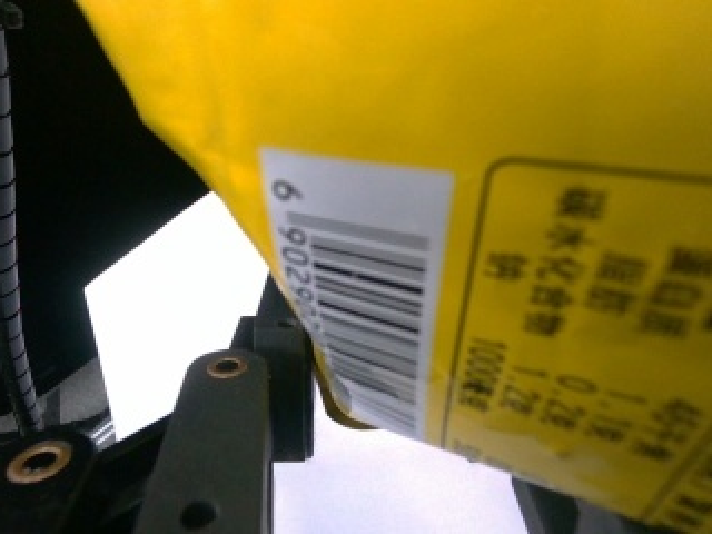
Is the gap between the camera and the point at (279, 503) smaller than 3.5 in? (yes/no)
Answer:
no
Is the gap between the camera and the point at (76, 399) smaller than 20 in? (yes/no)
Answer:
no
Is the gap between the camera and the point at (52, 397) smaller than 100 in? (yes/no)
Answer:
yes
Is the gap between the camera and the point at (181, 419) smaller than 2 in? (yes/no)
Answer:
no
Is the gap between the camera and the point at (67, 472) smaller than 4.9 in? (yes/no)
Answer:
yes
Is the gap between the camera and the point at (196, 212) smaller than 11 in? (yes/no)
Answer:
no
